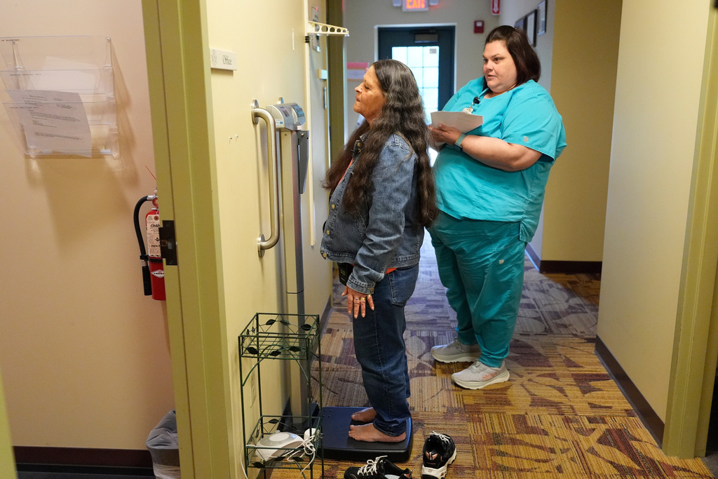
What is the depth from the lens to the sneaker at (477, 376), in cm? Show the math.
Edges: (453, 380), (505, 365)
Actual size across the line of sight ≈ 26.8 cm
Apparent size = √((505 − 453)² + (380 − 365)²) = 54 px
Focal length ≈ 640 px
Distance from the camera = focal length × actual size ÷ apparent size = 640 × 26.8 ÷ 54 = 317.6 cm
